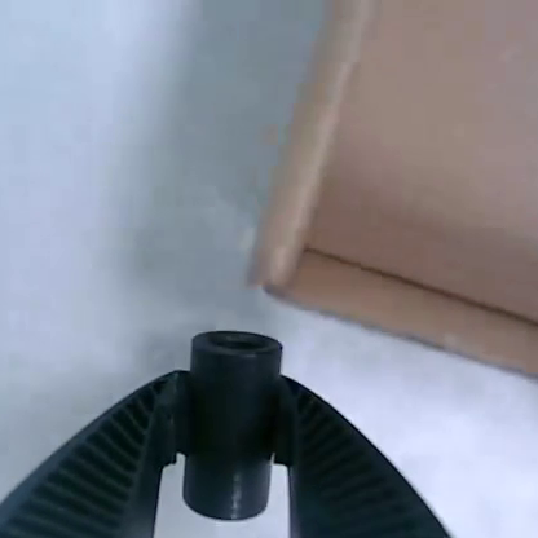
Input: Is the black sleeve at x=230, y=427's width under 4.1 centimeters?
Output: Yes
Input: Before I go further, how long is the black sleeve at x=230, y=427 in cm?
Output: 4.1
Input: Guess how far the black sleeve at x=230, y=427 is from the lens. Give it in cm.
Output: 12.0
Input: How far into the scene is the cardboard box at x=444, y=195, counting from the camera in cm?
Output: 12.4
